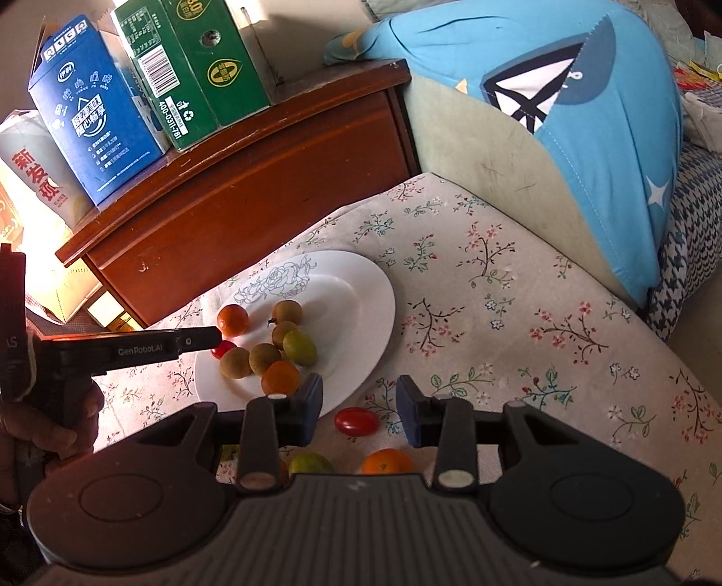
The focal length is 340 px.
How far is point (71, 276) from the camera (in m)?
0.385
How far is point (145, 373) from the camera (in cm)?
34.4
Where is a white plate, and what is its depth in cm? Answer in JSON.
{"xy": [344, 294], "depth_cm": 31.5}
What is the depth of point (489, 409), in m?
0.196
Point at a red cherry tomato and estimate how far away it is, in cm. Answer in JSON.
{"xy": [357, 422], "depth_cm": 21.1}
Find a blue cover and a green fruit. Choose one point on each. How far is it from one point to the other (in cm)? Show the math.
Blue cover: pixel (582, 74), depth ≈ 13.3 cm
Green fruit: pixel (299, 346), depth ≈ 25.6 cm
Gap in the image plane ≈ 25.2 cm
Depth gap = 25.6 - 13.3 = 12.3 cm
Distance = sqrt(gap in the image plane^2 + depth gap^2) = sqrt(25.2^2 + 12.3^2) = 28.0 cm
